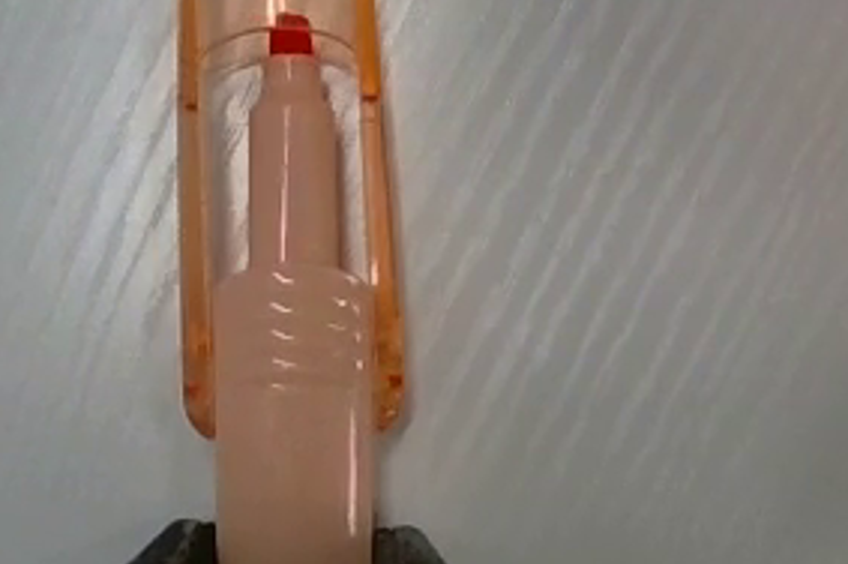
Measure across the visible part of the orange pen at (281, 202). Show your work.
Real span ≈ 2.4 cm
Opposite edges: (181, 206), (390, 199)
Span in pixels = √((390 − 181)² + (206 − 199)²) = 209 px
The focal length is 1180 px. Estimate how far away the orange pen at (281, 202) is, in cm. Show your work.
Distance from the camera = focal length × real span ÷ span in pixels = 1180 × 2.4 ÷ 209 = 13.6 cm
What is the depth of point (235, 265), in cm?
13.7
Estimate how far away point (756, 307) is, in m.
0.14
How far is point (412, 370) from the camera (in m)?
0.14
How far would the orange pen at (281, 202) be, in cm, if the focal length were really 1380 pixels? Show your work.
Distance from the camera = focal length × real span ÷ span in pixels = 1380 × 2.4 ÷ 209 = 15.8 cm
